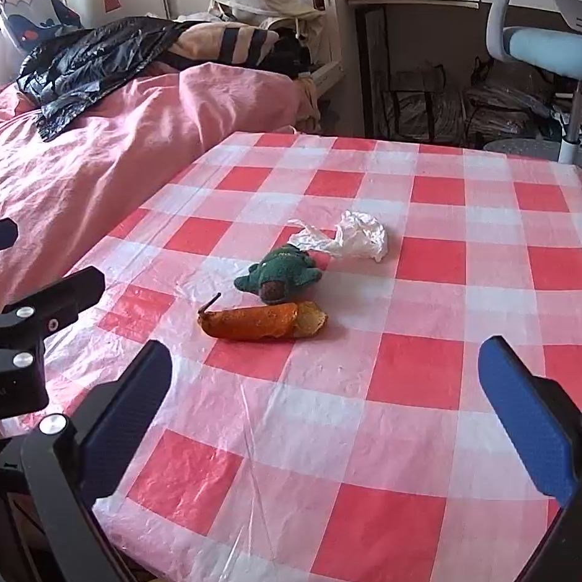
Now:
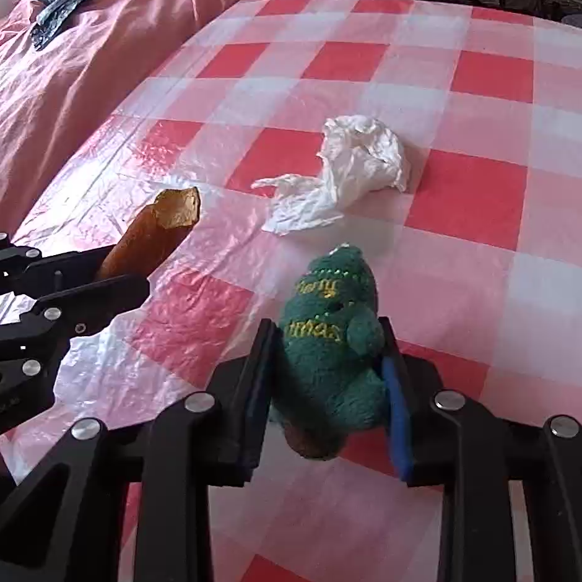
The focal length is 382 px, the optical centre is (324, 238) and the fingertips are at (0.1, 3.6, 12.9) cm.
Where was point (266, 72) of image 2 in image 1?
[276, 189]
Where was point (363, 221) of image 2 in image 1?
[367, 277]
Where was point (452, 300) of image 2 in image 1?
[433, 313]
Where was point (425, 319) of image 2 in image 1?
[419, 323]
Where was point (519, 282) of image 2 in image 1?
[471, 299]
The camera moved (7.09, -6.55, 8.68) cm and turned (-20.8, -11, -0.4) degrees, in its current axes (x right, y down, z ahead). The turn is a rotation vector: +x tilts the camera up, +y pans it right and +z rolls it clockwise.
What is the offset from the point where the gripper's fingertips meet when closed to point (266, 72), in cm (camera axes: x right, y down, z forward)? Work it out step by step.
In image 1: (276, 189)
Lens distortion: large, but it mostly cancels out here
Without the rotation = (276, 189) rotated by (20.8, 11, 0.4) degrees = (350, 34)
Disparity in x = 350 - 266 = 84 px
Pixels from centre = 350 - 324 = 26 px
Depth = (focal length * move right - pixels from centre * move ahead) / disparity = (382 * 7.09 - 26 * 8.68) / 84 = (2708.38 - 225.68) / 84 = 2482.7 / 84 = 29.6 cm
Right of the camera: about -4.8 cm
Down from the camera: about -13.8 cm
From the fingertips = (right, down, depth) - fingertips = (-4.8, -13.8, 29.6) - (0.1, 3.6, 12.9) = (-4.9, -17.4, 16.7) cm
Between the fingers? no
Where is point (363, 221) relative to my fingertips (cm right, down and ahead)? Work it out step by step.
In image 1: (367, 277)
Lens distortion: small
Without the rotation = (367, 277) rotated by (20.8, 11, 0.4) degrees = (447, 135)
Disparity in y = 135 - 221 = -86 px
Pixels from centre = 135 - 238 = -103 px
Depth = (focal length * move down - pixels from centre * move ahead) / disparity = (382 * (-6.55) - (-103) * 8.68) / (-86) = (-2502.1 - (-894.04)) / (-86) = -1608.06 / (-86) = 18.7 cm
Right of the camera = (x - centre x) * depth / focal length = (363 - 324) * 18.7 / 382 = 1.9 cm
Down from the camera = (y - centre y) * depth / focal length = (221 - 238) * 18.7 / 382 = -0.8 cm
From the fingertips = (right, down, depth) - fingertips = (1.9, -0.8, 18.7) - (0.1, 3.6, 12.9) = (1.8, -4.4, 5.8) cm
Between the fingers? no
